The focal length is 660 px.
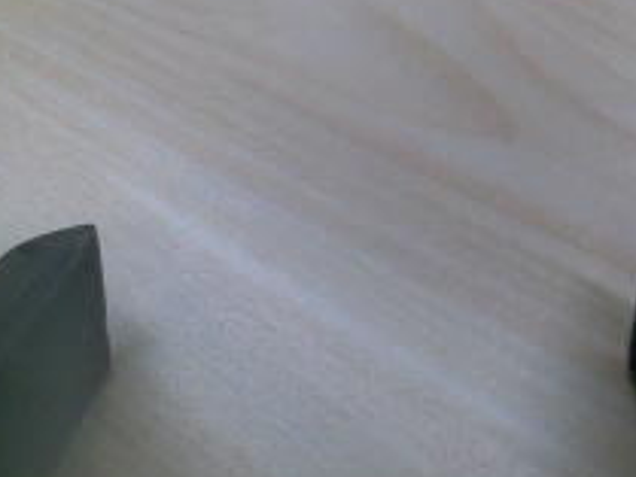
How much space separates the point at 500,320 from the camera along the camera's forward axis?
0.129 meters

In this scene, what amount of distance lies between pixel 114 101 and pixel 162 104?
0.48 inches

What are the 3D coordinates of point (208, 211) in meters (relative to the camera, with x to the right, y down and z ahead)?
(-0.024, -0.006, 0.143)

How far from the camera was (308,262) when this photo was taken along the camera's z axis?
0.137 m

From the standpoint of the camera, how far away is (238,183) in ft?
0.481

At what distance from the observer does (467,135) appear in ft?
0.495

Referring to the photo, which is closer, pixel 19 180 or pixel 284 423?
pixel 284 423

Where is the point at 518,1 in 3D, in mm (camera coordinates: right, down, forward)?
(52, -62, 171)

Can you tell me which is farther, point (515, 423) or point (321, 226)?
point (321, 226)

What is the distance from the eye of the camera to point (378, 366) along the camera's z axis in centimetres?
12.6

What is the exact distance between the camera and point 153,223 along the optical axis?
0.467 feet

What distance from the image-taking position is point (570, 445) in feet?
0.386

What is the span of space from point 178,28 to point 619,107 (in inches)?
4.34

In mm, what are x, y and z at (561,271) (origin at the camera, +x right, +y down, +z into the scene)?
(49, 7, 134)

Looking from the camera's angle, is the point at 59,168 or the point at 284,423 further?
the point at 59,168

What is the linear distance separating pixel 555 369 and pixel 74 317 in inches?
3.40

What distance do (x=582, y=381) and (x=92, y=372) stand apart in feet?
0.283

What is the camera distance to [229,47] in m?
0.166

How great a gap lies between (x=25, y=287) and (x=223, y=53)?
0.103 m

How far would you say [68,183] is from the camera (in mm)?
148

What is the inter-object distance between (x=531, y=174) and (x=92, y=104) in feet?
0.340
